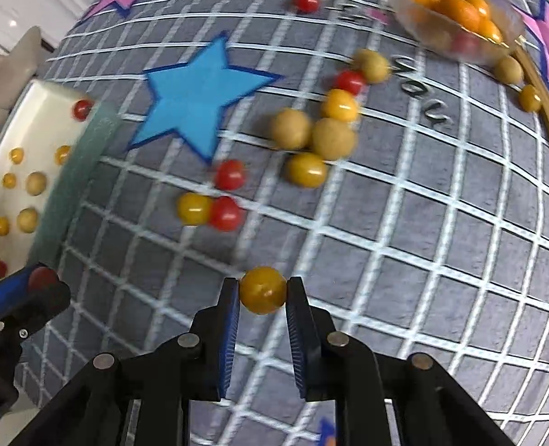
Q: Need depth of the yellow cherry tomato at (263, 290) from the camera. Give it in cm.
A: 11.7
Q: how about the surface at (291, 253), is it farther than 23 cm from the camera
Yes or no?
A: No
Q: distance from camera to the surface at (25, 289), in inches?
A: 4.4
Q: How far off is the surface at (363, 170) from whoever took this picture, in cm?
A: 16.6
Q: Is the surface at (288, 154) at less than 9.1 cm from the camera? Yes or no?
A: No
